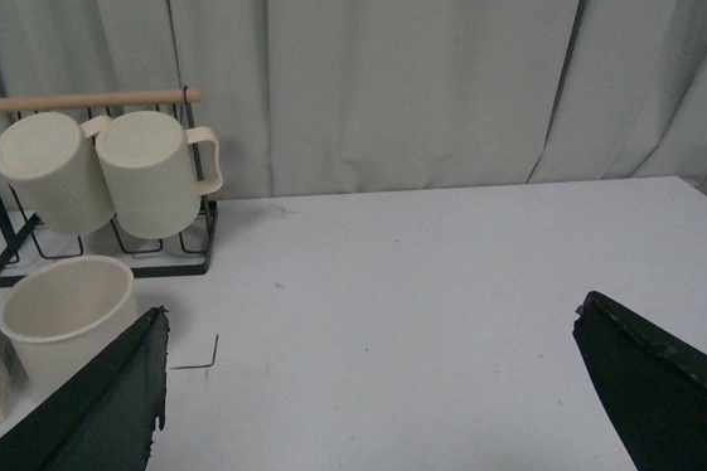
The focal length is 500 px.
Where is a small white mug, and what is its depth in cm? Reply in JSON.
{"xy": [141, 147], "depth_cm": 43.0}
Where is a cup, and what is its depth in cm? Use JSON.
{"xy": [72, 307], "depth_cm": 41.9}
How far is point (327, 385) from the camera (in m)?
0.404
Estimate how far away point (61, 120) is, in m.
0.445
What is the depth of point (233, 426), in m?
0.374
